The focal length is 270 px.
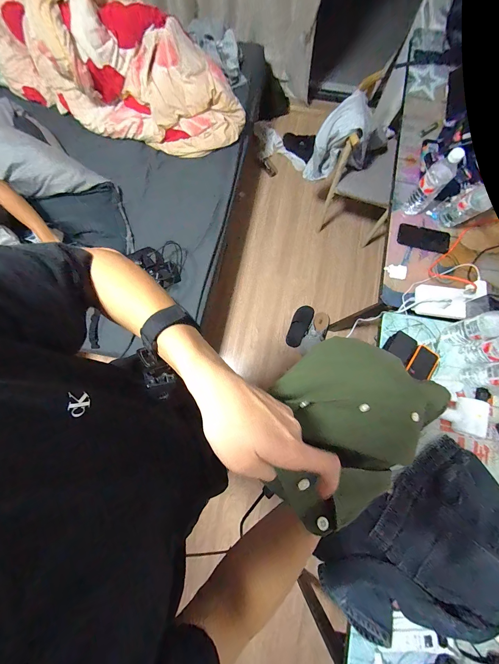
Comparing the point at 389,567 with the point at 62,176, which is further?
the point at 62,176

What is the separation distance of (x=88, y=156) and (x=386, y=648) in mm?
2104

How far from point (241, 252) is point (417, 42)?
1156 millimetres

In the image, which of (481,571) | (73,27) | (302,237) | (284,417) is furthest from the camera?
(302,237)

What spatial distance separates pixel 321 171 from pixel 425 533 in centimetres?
140.0

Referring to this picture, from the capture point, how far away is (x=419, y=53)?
100.6cm

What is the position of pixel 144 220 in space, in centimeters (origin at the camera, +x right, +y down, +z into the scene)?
(-50.9, -53.8, 130.8)

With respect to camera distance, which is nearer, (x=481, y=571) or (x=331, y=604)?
(x=481, y=571)

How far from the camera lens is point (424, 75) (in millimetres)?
994

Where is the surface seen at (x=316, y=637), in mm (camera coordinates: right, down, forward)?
(304, 1383, 1223)

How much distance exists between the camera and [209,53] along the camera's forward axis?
1.232m

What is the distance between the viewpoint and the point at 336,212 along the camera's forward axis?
5.489ft

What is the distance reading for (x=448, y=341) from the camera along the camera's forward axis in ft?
2.704

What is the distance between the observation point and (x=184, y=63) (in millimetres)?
1126

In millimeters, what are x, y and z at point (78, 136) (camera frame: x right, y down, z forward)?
(-846, -969, 1338)

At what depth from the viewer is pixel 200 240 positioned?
4.085ft

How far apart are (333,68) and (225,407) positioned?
281.4 centimetres

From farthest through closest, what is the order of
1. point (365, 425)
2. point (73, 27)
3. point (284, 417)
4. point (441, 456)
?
point (73, 27)
point (441, 456)
point (365, 425)
point (284, 417)

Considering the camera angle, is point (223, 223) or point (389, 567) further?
point (223, 223)

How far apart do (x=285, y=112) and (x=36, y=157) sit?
1.500 m

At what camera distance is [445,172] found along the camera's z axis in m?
0.755

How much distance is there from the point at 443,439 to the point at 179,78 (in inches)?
64.62

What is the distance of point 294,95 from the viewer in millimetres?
1705
